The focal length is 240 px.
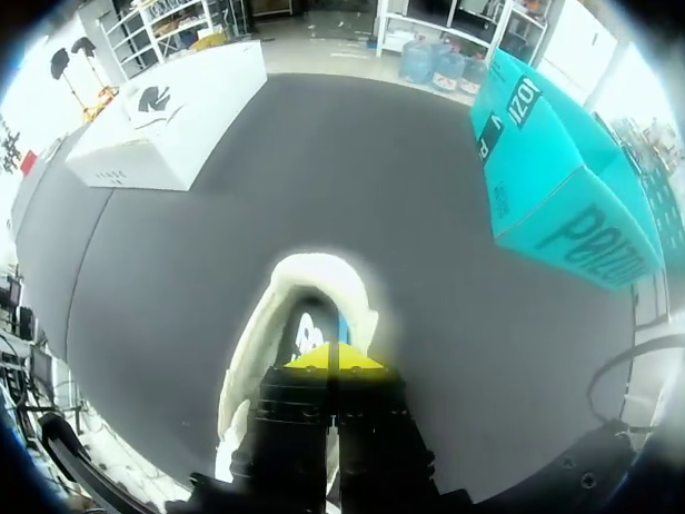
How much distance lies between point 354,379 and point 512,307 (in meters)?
0.234

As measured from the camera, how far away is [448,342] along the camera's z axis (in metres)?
0.204

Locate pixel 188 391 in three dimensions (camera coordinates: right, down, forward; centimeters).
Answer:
(-16.0, 14.0, 17.6)

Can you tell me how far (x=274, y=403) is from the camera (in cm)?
6.7

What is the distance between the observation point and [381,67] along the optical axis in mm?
1712

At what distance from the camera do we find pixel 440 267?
0.230m

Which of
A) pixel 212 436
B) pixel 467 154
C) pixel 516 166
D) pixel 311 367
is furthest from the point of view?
pixel 467 154

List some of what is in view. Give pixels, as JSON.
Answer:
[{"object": "teal cardboard box", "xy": [556, 176]}]

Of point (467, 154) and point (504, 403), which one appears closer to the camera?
point (504, 403)

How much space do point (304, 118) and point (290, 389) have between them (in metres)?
0.345

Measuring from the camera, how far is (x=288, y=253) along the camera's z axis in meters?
0.231

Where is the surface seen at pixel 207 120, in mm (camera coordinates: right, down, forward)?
(-184, -187, 243)

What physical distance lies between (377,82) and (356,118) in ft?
0.450

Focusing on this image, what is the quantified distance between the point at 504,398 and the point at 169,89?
697 millimetres

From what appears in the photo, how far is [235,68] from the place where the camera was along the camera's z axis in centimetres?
24.6

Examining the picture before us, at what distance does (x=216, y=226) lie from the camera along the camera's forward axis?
0.787 ft

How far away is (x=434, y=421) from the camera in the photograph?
6.92 inches

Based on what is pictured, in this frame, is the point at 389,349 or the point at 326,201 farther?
the point at 326,201
